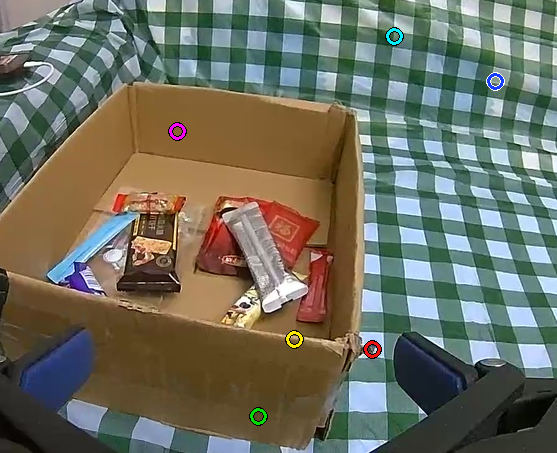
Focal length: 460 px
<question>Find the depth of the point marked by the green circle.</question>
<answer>12.3 inches.</answer>
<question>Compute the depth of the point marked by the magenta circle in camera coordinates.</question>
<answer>22.1 inches.</answer>
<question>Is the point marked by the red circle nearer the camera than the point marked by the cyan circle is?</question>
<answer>Yes.</answer>
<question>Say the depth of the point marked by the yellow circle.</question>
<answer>10.3 inches.</answer>
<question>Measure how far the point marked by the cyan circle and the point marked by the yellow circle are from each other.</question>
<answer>23.6 inches.</answer>
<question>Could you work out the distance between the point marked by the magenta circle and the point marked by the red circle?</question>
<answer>14.1 inches.</answer>
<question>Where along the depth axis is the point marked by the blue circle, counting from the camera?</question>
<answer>27.5 inches.</answer>
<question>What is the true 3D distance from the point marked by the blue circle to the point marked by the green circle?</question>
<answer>26.2 inches.</answer>
